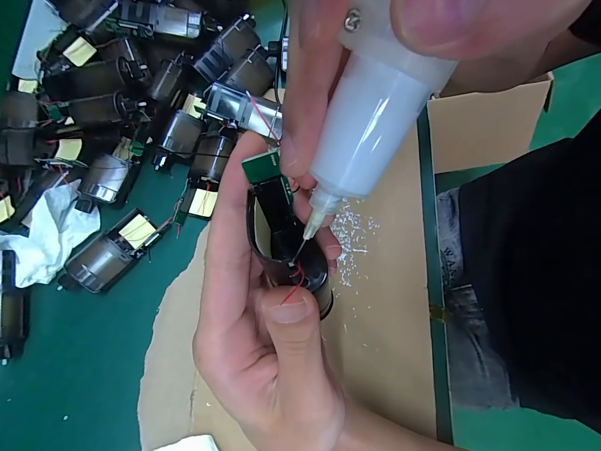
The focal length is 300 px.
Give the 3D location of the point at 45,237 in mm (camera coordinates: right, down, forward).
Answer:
(-222, 11, 260)

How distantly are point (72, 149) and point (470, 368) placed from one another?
468mm

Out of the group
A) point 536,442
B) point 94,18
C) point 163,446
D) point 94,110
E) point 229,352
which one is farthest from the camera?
point 536,442

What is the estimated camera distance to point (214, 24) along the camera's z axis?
12.49 inches

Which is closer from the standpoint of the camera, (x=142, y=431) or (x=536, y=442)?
(x=142, y=431)

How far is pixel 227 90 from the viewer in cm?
28.6

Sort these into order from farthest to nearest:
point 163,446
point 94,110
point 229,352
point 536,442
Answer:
point 536,442
point 94,110
point 163,446
point 229,352

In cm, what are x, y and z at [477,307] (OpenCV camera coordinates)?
(19.6, 9.2, 34.0)

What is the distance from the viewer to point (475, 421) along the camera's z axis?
0.357 m

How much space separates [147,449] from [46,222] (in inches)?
8.09

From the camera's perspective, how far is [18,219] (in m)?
0.278

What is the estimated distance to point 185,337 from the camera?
0.841 feet

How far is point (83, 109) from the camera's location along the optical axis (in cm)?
25.5

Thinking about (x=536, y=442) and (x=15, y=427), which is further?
(x=536, y=442)

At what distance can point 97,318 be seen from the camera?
267 millimetres

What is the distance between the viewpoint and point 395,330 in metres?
0.262

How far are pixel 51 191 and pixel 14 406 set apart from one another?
183mm

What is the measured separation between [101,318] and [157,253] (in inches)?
2.95

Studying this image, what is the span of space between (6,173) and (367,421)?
0.360 metres

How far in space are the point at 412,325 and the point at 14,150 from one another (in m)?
0.386

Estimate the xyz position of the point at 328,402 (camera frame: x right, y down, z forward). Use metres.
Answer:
(0.011, 0.070, 0.118)

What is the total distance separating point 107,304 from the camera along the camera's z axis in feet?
0.886

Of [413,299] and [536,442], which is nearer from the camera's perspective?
[413,299]
